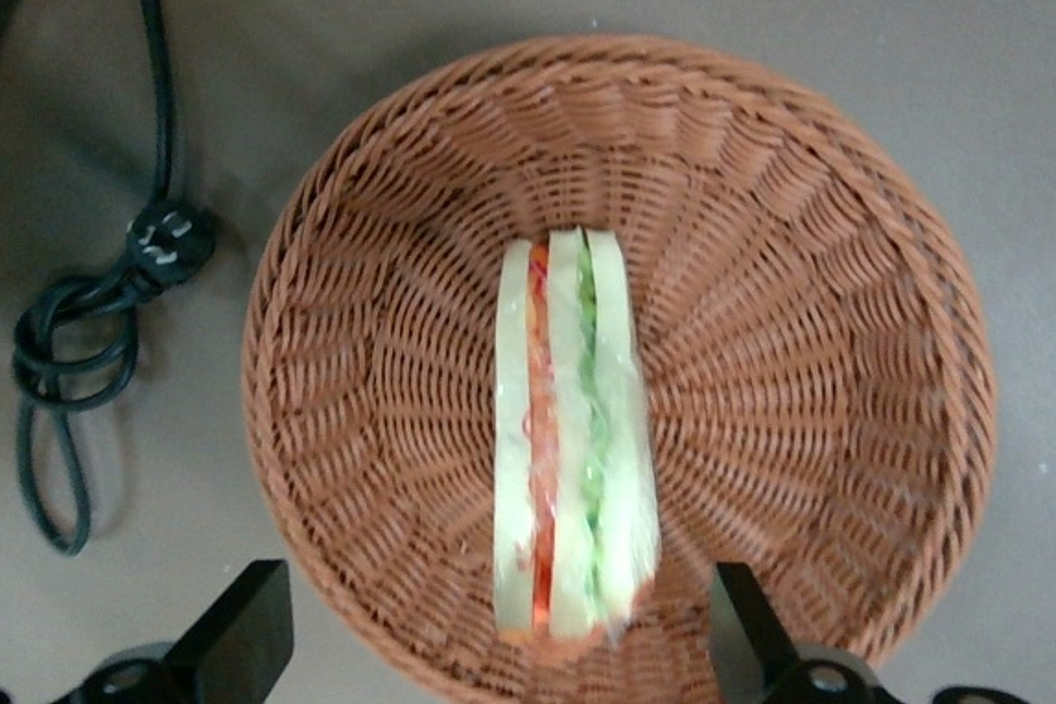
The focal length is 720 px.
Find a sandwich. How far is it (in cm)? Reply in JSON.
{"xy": [577, 535], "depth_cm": 22.5}
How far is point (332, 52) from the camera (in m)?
0.316
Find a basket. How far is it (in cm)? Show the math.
Position in the image: (815, 352)
Opposite edges: (282, 531), (950, 237)
Span in pixels = √((950 - 282)² + (531 - 237)²) = 730 px
True span ≈ 29.1 cm
Distance = focal length × true span / span in pixels = 720 × 29.1 / 730 = 28.7 cm
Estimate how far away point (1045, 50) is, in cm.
26.7
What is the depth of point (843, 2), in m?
0.275
